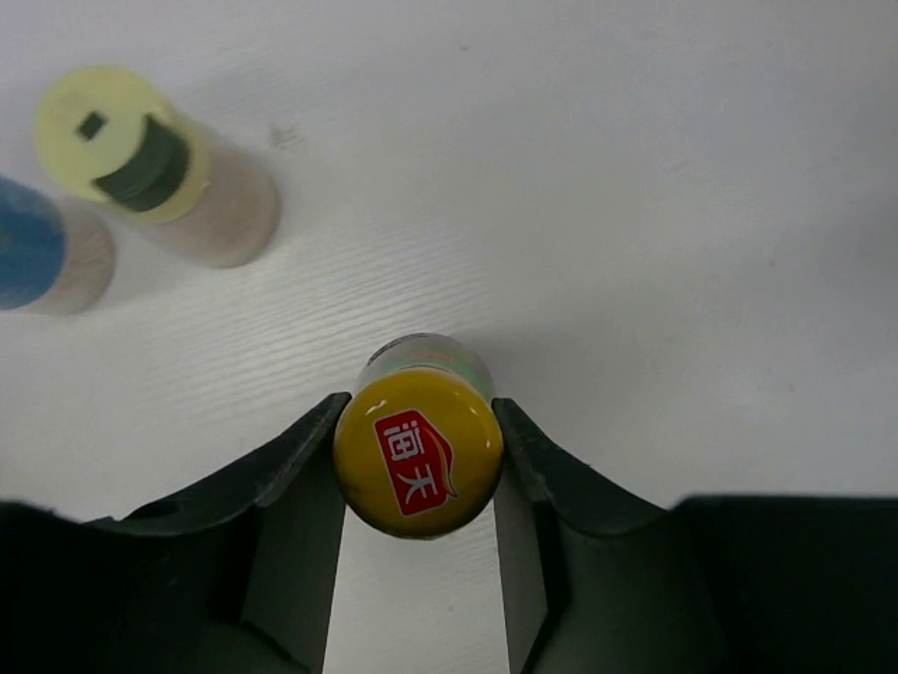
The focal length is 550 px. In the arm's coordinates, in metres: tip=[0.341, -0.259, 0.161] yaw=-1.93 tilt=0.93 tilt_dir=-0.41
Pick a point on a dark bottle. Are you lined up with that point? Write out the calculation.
Dark bottle: at (418, 454)
Spot straight below the gripper: (421, 409)
Error right in the image ≈ -0.002 m
Error up in the image ≈ -0.005 m
Image right, in the arm's axes = (cos(yaw), sin(yaw)) = (cos(-1.93), sin(-1.93)) = (-0.352, -0.936)
Image up, in the arm's axes = (-sin(yaw), cos(yaw)) = (0.936, -0.352)
Move = error right · image right + error up · image up = -0.002 · (-0.352, -0.936) + (-0.005) · (0.936, -0.352) = (-0.004, 0.004) m
Target = tip + move = (0.341, -0.259) + (-0.004, 0.004) = (0.337, -0.255) m
Length of the move = √((-0.004)² + 0.004²) = 0.006 m
Lined up (within 0.02 m)? 0.006 < 0.02, so yes
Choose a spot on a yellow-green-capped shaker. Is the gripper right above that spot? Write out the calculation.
Yellow-green-capped shaker: at (138, 150)
Spot straight below the gripper: (421, 409)
Error right in the image ≈ -0.094 m
Error up in the image ≈ 0.083 m
Image right, in the arm's axes = (cos(yaw), sin(yaw)) = (cos(-1.93), sin(-1.93)) = (-0.352, -0.936)
Image up, in the arm's axes = (-sin(yaw), cos(yaw)) = (0.936, -0.352)
Move = error right · image right + error up · image up = -0.094 · (-0.352, -0.936) + 0.083 · (0.936, -0.352) = (0.111, 0.059) m
Target = tip + move = (0.341, -0.259) + (0.111, 0.059) = (0.452, -0.200) m
Length of the move = √(0.111² + 0.059²) = 0.126 m
Lined up (within 0.02 m)? 0.126 ≥ 0.02, so no
